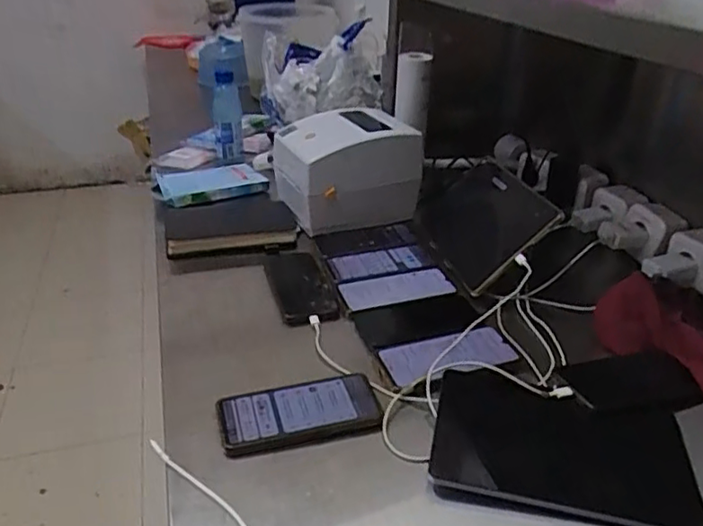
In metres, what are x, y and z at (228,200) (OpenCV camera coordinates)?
(-0.239, -0.122, 1.197)

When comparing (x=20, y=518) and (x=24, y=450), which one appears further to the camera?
(x=24, y=450)

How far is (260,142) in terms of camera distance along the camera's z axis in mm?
1475

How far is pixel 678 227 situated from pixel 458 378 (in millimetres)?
484

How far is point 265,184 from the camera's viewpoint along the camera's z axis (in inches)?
48.44

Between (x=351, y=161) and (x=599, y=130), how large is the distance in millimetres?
664

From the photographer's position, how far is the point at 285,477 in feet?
2.041

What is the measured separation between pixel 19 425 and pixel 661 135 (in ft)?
6.055

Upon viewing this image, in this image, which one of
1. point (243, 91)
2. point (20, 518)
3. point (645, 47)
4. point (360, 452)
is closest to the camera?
point (360, 452)

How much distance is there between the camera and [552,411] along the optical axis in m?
0.681

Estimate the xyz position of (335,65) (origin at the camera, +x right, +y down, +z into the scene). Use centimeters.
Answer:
(-3.9, -49.3, 152.9)

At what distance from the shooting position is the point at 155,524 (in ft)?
5.048

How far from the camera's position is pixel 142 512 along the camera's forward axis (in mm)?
1573

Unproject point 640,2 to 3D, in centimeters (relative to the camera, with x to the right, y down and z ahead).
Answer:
(46.1, -41.7, 98.1)

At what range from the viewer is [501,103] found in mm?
1348

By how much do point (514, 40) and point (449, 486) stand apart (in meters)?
0.960

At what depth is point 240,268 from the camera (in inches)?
40.51

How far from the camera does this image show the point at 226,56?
2.049 m

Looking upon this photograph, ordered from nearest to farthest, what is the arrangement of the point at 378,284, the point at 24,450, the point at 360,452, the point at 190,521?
the point at 190,521, the point at 360,452, the point at 378,284, the point at 24,450

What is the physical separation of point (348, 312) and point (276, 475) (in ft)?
0.956

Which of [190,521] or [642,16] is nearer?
[190,521]

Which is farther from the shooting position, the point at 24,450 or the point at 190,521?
the point at 24,450

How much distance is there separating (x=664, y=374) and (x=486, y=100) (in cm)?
79.0
